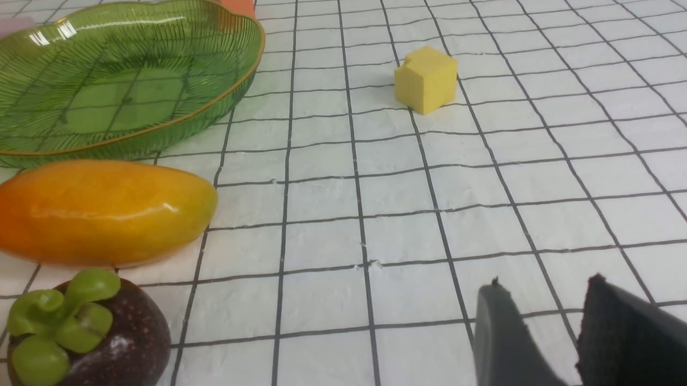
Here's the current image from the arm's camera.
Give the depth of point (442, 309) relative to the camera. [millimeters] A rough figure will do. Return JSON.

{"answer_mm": 247}

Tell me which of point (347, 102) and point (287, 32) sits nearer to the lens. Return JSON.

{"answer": "point (347, 102)"}

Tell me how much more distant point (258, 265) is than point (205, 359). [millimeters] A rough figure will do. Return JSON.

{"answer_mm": 42}

